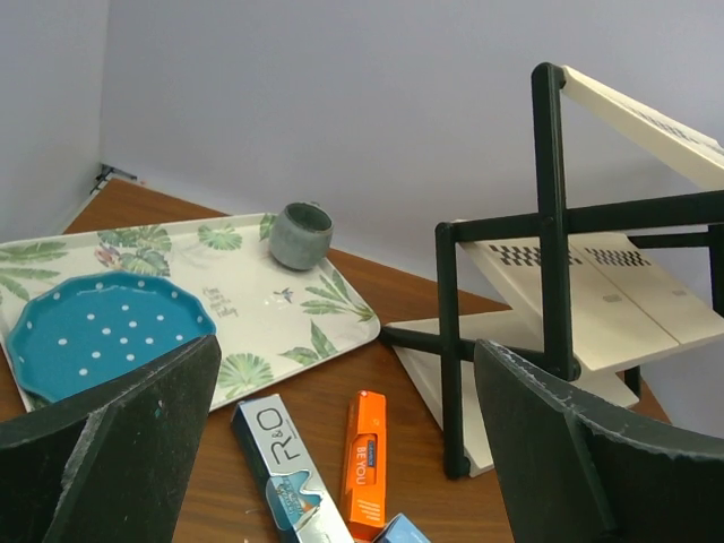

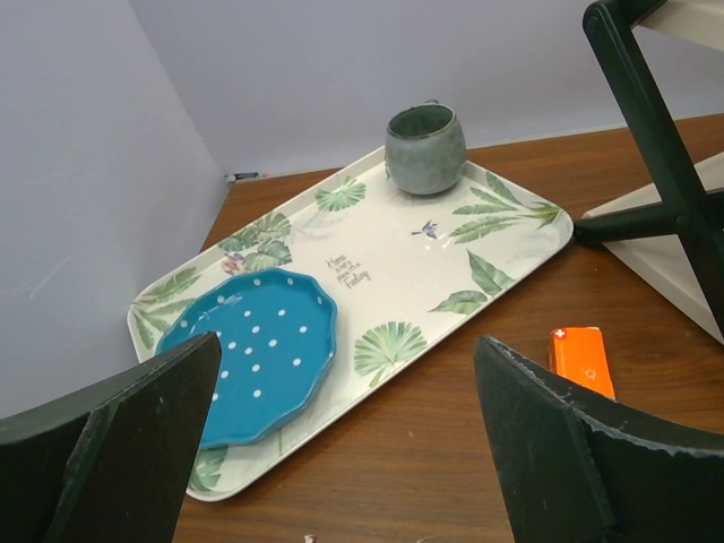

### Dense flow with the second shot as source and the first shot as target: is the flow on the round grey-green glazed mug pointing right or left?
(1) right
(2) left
(2)

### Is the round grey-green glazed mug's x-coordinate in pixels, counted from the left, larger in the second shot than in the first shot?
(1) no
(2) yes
(2)

